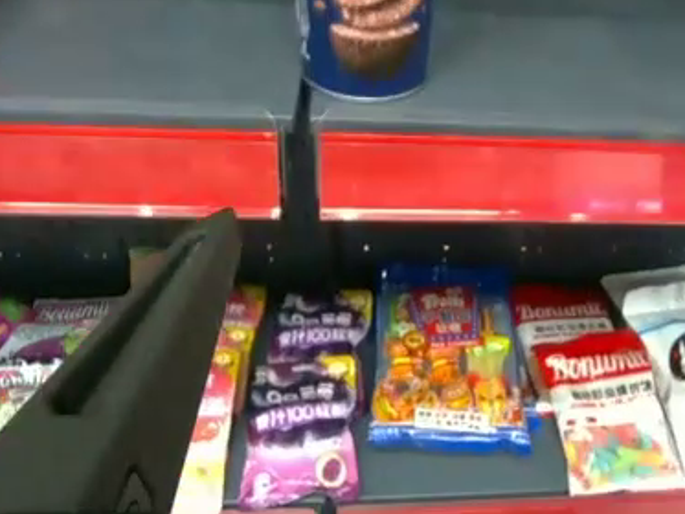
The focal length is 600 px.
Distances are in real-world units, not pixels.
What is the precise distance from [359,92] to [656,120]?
5.79 inches

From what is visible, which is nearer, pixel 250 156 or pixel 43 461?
pixel 43 461

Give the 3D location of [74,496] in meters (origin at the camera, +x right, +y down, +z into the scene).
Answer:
(-0.030, 0.027, 0.073)

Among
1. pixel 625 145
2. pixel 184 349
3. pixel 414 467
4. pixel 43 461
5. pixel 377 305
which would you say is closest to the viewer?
pixel 43 461

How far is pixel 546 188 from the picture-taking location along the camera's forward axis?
280mm

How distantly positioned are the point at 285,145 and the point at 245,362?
41.0 cm

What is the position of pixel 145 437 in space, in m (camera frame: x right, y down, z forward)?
(-0.027, 0.025, 0.089)

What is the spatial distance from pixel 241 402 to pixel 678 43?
0.51 metres

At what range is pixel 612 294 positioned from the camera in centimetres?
69.3

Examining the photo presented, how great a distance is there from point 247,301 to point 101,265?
0.603ft

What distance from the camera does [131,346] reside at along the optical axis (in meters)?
0.10

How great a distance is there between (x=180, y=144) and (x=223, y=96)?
0.03 metres

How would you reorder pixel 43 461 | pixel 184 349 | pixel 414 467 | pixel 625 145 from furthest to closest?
pixel 414 467
pixel 625 145
pixel 184 349
pixel 43 461

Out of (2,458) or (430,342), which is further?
(430,342)

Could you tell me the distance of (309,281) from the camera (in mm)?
759

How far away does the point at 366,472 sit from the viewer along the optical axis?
0.58 m

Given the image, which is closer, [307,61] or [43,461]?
[43,461]

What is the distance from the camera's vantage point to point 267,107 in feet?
0.95

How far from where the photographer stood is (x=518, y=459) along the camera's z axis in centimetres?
58.3

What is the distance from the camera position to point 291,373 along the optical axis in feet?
2.15

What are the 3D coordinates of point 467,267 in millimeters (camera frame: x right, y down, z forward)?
(153, 13, 727)

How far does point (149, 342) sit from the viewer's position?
0.10 meters

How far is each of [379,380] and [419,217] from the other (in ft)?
1.19
